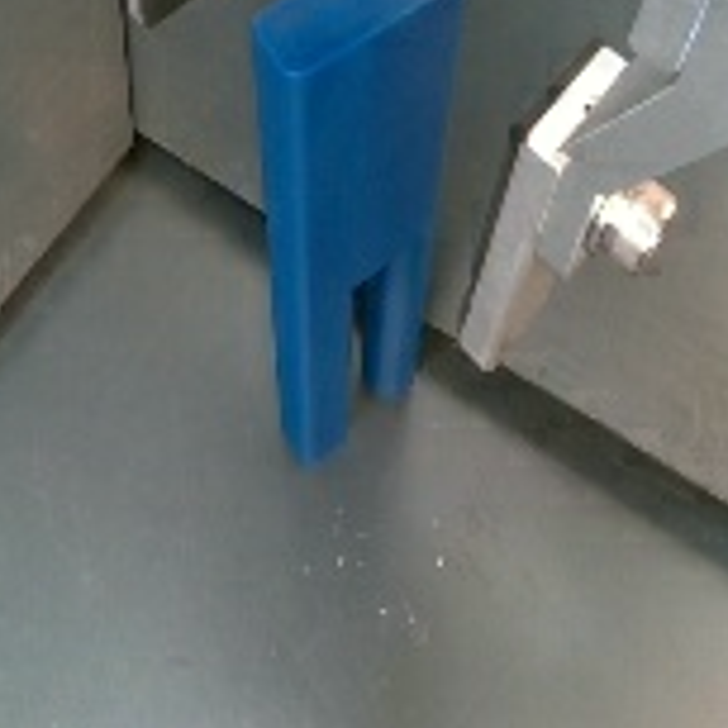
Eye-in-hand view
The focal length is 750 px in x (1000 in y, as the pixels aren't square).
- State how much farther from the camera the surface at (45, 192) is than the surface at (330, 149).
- approximately 8.1 centimetres
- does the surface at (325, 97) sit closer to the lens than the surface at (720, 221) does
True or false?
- true
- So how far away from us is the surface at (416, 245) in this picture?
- approximately 17.1 centimetres
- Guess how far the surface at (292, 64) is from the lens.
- approximately 11.9 centimetres
